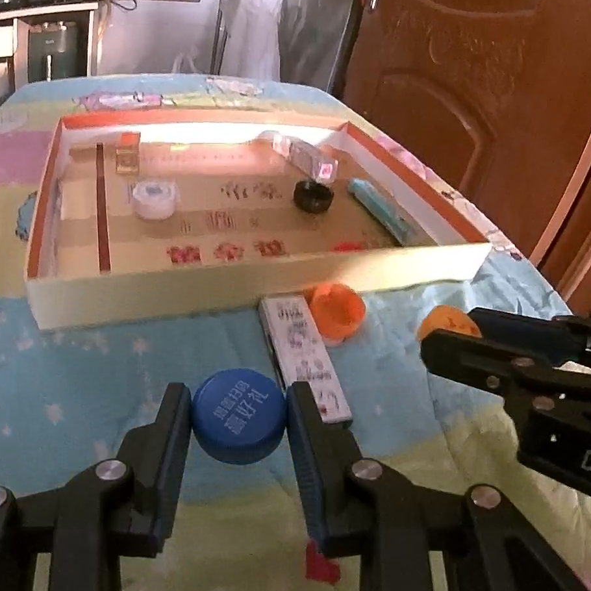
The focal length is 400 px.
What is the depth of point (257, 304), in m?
0.213
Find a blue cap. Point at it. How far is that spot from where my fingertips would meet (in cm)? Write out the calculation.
Where the fingertips would meet: at (239, 395), depth ≈ 13.1 cm
Blue cap: at (239, 410), depth ≈ 11.4 cm
Ahead = object depth - fingertip depth = 11.4 - 13.1 = -1.7 cm
Right of the fingertips ≈ 0.0 cm
Down from the fingertips ≈ 0.0 cm
Straight-line distance = √(ahead² + right² + down²) = √((-1.7)² + 0.0² + 0.0²) = 1.7 cm
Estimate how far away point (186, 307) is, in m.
0.198
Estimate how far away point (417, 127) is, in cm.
81.5
